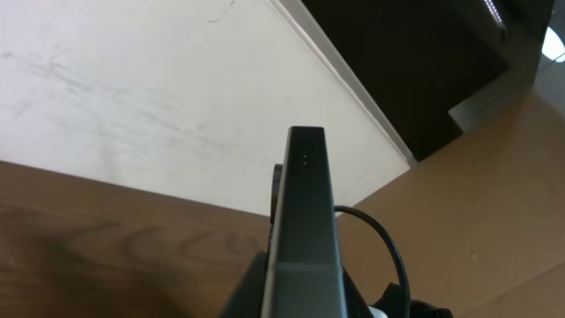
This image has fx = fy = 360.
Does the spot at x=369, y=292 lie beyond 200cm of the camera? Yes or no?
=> No
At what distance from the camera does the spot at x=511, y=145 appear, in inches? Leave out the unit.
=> 38.2
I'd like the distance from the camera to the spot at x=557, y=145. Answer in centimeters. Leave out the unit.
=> 89.2
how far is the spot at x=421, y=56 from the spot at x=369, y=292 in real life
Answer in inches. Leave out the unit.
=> 27.4
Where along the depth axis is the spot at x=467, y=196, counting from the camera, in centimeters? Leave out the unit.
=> 98.7
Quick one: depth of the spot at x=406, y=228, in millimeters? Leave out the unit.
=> 1056
